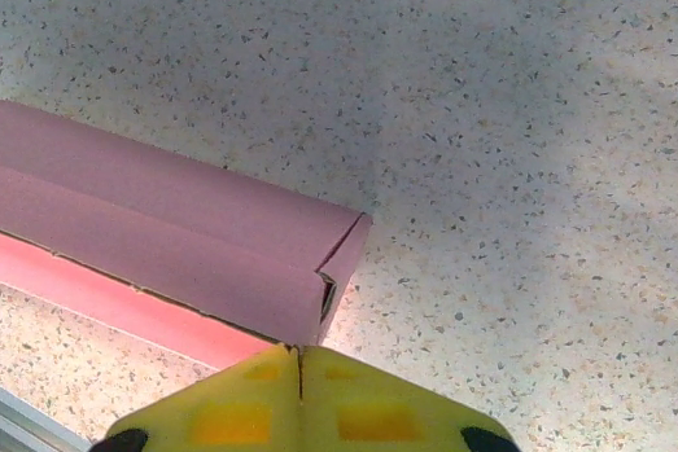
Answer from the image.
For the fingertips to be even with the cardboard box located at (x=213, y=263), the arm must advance 2.7 centimeters.
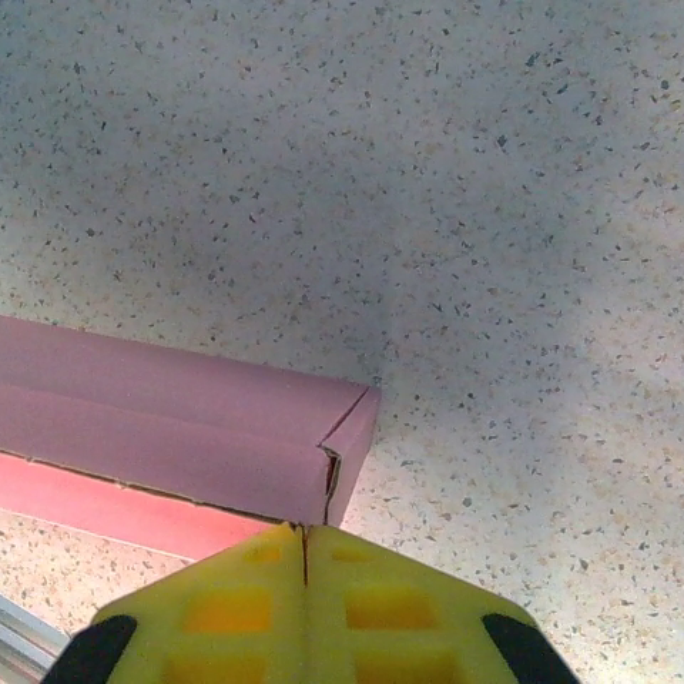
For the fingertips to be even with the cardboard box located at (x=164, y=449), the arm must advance 2.9 centimeters.
